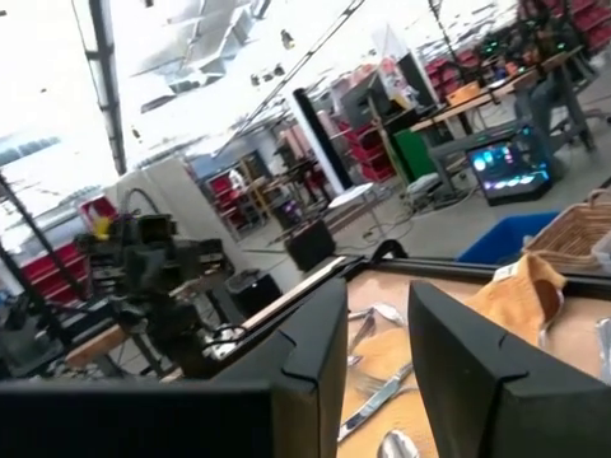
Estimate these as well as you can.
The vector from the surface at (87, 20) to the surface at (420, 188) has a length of 10.7 ft.
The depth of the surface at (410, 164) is 14.6 ft.
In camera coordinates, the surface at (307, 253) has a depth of 12.0 ft.
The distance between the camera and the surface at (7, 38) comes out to 11.9 ft.
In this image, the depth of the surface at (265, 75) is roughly 17.9 ft.
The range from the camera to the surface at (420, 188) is 14.1 ft.
